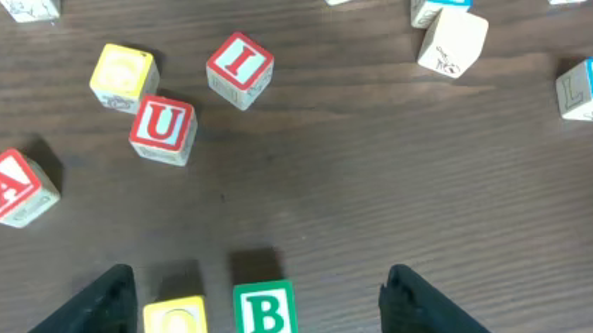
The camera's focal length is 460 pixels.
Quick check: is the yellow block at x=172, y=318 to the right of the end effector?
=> nope
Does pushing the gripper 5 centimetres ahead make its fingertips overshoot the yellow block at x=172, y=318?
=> nope
